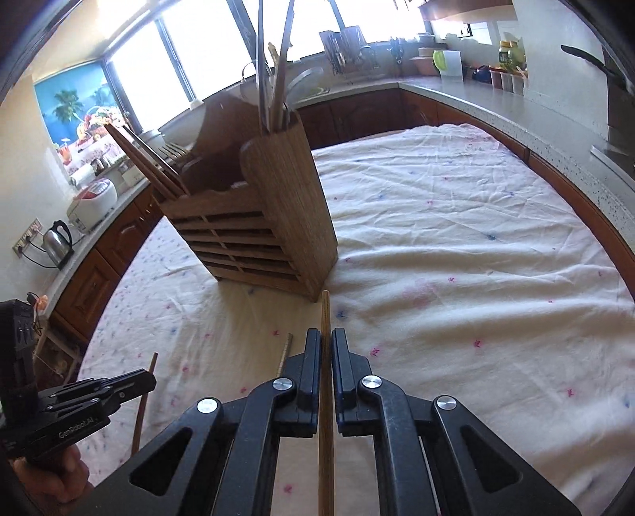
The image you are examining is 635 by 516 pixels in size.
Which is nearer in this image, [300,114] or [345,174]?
[345,174]

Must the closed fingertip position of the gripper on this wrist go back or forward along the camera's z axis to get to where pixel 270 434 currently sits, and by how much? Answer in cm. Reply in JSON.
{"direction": "back", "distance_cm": 7.8}

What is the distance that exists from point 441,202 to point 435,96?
0.580m

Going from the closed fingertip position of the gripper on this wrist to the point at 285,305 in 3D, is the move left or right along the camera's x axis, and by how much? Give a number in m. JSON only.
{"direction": "left", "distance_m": 0.034}

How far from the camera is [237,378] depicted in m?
0.176

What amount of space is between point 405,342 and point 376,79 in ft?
4.875

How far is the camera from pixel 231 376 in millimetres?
178

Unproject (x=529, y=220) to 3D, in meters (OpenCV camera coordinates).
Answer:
(0.222, -0.056, 0.189)

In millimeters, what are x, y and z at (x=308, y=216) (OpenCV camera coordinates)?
(-10, -42, 180)

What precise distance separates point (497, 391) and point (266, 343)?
177 mm

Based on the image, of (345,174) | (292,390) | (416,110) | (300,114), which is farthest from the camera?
(300,114)

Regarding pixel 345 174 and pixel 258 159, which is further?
pixel 345 174

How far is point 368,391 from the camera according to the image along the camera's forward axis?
69mm

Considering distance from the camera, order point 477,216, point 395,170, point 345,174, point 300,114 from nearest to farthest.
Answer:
point 477,216, point 395,170, point 345,174, point 300,114

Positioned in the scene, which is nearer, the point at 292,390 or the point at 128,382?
the point at 292,390

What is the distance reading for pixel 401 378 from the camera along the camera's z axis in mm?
143

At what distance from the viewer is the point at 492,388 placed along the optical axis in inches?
4.54

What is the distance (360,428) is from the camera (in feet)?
0.203

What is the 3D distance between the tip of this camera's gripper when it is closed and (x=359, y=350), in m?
0.049

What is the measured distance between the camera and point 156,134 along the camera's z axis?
1296 millimetres

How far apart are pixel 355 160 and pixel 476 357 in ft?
1.135

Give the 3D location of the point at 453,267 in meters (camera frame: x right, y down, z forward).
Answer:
(0.111, -0.005, 0.186)

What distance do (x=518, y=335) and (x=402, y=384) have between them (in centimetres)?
9.3

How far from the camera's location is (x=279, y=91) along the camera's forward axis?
0.121 metres

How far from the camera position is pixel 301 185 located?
165mm

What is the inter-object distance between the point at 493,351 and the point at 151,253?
0.539 metres

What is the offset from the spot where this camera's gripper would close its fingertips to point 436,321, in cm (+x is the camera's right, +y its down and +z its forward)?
(8.1, -0.1, 3.2)
